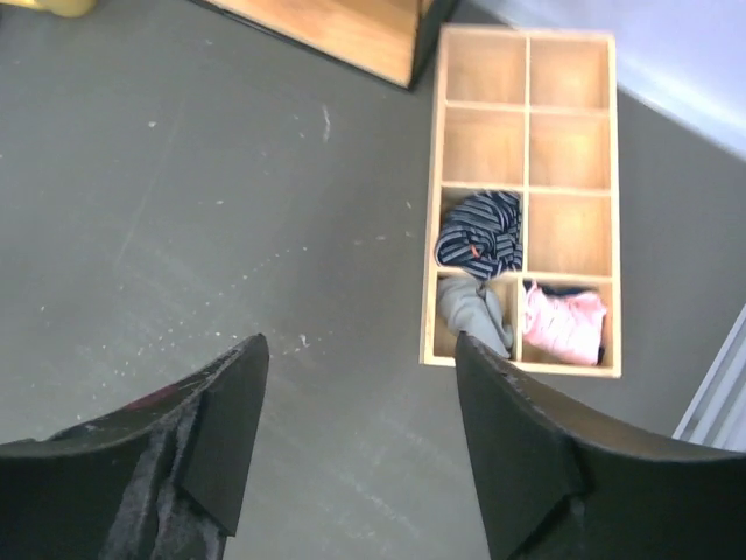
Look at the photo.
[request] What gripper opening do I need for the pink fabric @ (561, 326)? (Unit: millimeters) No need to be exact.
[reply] About 64 mm.
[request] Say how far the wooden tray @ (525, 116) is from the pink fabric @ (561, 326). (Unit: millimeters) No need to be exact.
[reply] About 190 mm.
